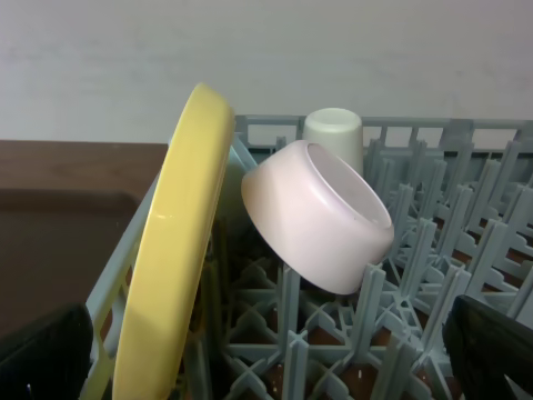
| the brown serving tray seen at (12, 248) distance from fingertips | 38.2 centimeters |
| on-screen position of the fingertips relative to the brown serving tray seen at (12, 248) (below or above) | below |
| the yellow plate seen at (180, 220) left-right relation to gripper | left |
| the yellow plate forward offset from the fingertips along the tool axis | 4.3 centimeters |
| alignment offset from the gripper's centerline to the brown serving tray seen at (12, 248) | left: 26.3 centimeters, down: 13.2 centimeters |
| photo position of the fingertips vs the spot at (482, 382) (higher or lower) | higher |
